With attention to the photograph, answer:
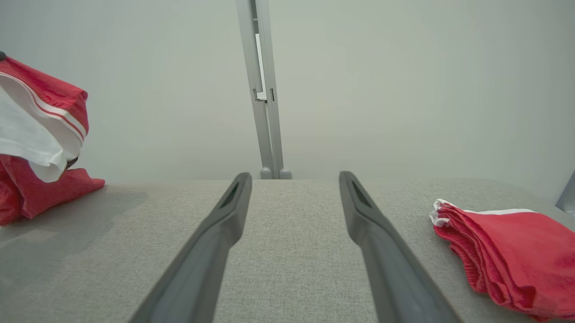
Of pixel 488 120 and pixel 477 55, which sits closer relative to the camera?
pixel 477 55

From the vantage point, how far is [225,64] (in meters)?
0.635

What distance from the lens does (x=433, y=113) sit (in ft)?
2.012

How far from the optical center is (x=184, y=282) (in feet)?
0.192

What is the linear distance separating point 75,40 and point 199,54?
16.26 inches

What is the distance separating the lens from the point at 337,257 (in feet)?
0.848

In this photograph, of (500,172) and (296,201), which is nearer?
(296,201)

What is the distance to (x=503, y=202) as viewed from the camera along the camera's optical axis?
339 mm

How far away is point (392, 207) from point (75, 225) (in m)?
0.506

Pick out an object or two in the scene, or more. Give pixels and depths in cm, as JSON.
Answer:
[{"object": "counter", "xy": [291, 250], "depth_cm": 27.1}, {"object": "garment", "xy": [40, 197], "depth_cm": 34.4}]

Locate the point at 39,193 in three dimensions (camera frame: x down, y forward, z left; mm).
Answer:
(52, 340, 404)

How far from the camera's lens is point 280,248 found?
274 mm

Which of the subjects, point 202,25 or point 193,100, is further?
point 193,100

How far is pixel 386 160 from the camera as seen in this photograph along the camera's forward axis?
0.694m

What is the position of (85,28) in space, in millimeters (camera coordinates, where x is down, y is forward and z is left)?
(-404, 634, 610)

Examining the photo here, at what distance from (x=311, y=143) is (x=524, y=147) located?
2.061 ft

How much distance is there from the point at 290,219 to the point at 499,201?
1.095ft

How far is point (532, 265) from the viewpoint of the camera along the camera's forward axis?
18.0 centimetres
